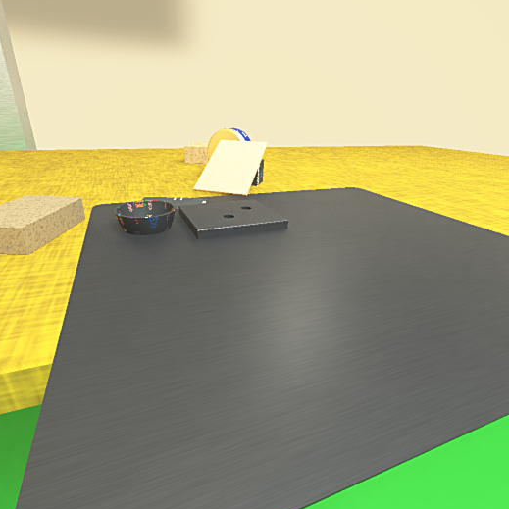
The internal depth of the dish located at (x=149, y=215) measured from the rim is 0.016 m.
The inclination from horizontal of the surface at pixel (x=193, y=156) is 90 deg.
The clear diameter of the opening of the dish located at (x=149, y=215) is 0.056 m.
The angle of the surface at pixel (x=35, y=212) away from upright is 90 deg.
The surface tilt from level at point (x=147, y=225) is 73 deg.
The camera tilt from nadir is 64 deg.
